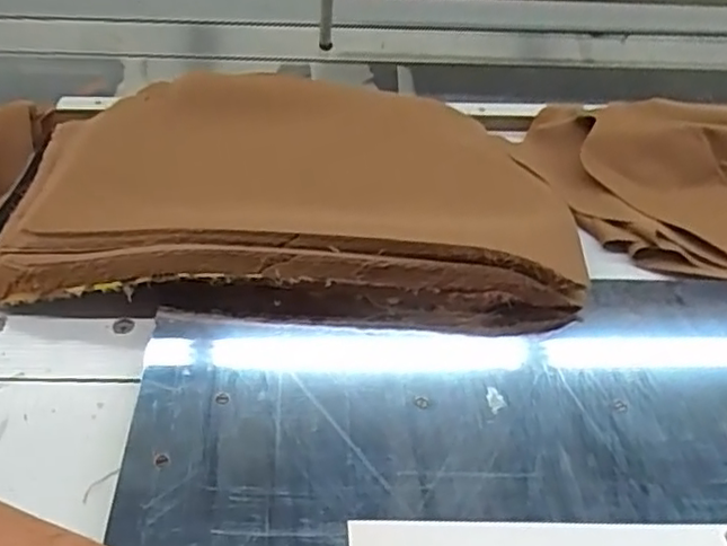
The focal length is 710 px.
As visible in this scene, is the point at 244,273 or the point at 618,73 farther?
the point at 618,73

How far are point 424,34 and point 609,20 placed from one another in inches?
9.86

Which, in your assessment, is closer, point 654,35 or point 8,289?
point 8,289

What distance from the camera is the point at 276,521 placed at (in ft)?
1.175

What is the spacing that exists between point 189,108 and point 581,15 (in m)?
0.597

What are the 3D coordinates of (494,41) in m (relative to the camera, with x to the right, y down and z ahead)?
(0.174, -0.314, 1.007)

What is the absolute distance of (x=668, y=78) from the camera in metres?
1.049

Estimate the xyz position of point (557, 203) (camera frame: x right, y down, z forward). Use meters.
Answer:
(0.154, -0.055, 0.597)

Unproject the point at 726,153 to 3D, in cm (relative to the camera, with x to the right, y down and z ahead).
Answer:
(32.3, -10.5, 67.9)

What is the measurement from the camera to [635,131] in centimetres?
67.6

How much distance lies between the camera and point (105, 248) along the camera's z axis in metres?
0.484

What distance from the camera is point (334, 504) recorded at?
36.6 centimetres

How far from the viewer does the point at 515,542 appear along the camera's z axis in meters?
0.361

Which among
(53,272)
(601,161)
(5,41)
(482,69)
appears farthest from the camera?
(482,69)

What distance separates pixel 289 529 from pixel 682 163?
1.654 ft

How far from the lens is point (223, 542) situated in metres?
0.344

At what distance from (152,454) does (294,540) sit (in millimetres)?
94

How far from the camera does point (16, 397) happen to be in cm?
42.6

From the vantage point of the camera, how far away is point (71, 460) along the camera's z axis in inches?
15.59

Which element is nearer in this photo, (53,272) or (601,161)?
(53,272)

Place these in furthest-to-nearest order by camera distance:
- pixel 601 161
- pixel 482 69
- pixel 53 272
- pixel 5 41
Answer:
pixel 482 69 → pixel 5 41 → pixel 601 161 → pixel 53 272

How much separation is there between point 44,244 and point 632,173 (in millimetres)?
496

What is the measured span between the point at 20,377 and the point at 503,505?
306 millimetres
